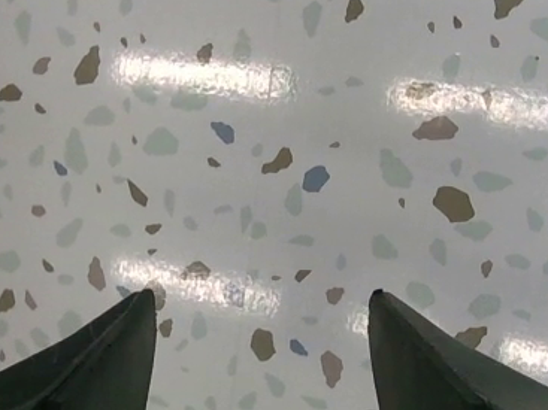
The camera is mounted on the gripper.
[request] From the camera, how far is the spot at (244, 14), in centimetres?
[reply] 31.2 cm.
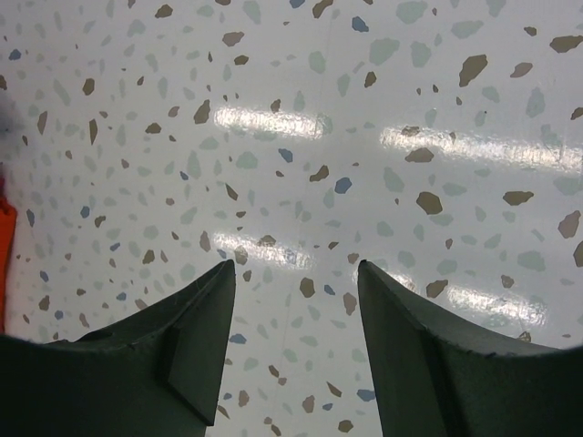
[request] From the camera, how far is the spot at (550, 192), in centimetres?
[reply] 25.7 cm.
